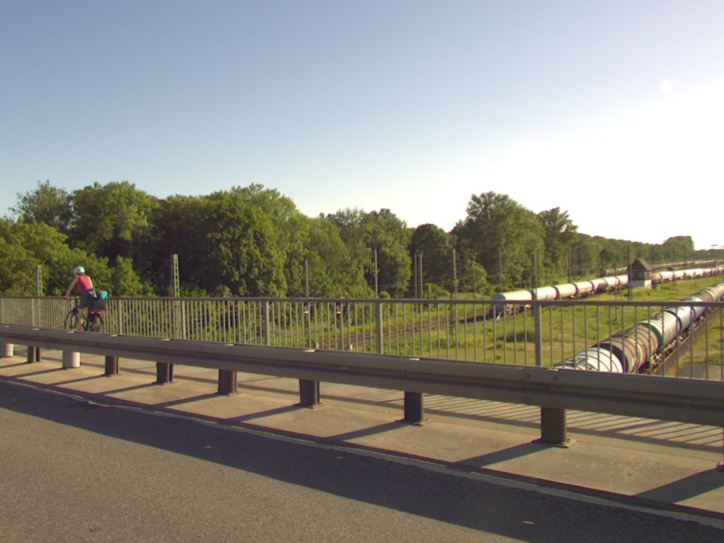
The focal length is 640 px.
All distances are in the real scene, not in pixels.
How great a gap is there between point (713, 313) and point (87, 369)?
8.80m

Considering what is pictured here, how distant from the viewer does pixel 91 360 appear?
11291 millimetres

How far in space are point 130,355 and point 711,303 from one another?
7.07 metres

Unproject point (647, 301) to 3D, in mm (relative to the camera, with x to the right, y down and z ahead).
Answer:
(3186, 337, 8011)

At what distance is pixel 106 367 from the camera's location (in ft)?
30.7

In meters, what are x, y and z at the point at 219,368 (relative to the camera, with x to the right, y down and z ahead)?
(-1.75, 1.15, 7.63)

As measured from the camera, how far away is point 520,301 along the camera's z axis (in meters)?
8.75

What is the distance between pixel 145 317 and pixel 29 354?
2530mm

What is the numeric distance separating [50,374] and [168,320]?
3.14m

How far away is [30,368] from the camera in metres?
10.6

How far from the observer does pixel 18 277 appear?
69.2m

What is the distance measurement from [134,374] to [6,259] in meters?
71.7

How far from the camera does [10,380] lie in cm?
971

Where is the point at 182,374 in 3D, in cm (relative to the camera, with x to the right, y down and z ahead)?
(-277, 153, 956)

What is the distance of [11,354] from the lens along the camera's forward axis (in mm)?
12080

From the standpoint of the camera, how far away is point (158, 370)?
1006cm

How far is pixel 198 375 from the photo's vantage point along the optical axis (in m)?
9.34
